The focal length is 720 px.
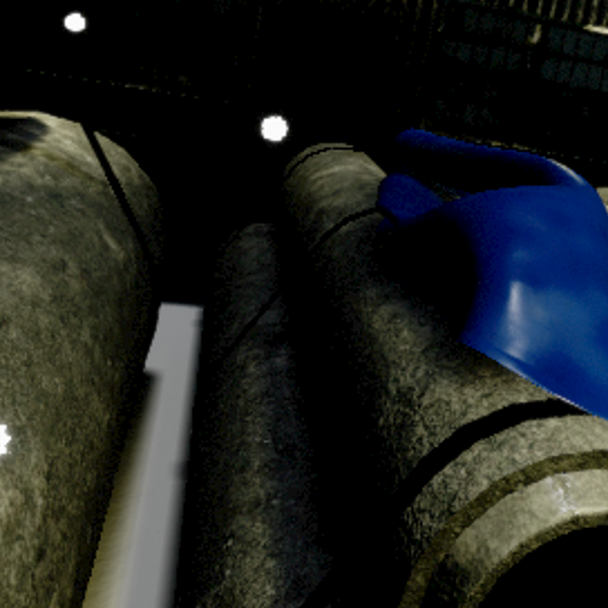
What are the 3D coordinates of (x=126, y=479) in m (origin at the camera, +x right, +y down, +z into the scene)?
(-1.03, 0.99, 4.99)

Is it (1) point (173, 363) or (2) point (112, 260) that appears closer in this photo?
(2) point (112, 260)

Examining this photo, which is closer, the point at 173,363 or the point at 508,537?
the point at 508,537

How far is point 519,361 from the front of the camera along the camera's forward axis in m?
2.42

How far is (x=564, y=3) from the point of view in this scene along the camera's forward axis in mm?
6963

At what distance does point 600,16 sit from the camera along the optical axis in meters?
7.05

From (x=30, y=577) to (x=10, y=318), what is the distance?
2.94 feet

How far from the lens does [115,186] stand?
4.47m

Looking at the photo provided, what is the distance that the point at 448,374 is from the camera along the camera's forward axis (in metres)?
2.65

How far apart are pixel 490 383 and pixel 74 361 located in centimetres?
157

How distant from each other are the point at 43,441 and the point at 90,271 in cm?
123

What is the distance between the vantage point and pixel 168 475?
507cm

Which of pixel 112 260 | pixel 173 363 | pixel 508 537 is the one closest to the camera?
pixel 508 537

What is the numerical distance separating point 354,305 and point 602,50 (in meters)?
5.62

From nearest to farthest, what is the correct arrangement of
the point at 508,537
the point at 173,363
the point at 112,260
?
the point at 508,537 → the point at 112,260 → the point at 173,363

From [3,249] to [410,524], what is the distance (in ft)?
6.34

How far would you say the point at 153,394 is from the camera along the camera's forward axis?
19.6ft

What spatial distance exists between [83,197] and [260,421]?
5.10 feet

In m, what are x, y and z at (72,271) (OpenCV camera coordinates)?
(-1.00, -0.18, 3.46)

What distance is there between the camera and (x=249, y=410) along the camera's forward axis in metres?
4.14

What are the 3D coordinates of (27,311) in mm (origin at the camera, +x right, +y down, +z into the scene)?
(-982, -11, 2911)

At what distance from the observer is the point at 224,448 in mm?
3968
